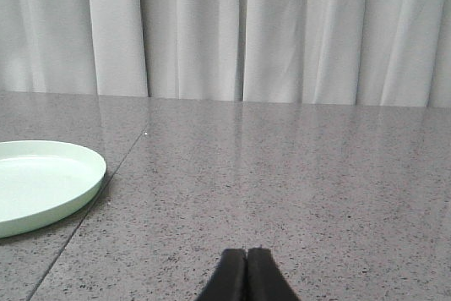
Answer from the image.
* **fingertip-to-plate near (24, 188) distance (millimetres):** 349
